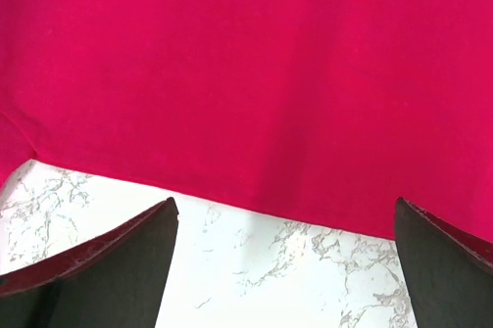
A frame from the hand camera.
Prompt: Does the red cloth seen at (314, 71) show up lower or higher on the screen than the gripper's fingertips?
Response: higher

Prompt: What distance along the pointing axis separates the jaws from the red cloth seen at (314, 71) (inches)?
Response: 5.4

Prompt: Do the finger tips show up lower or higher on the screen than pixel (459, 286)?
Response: higher

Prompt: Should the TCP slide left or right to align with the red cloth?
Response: right

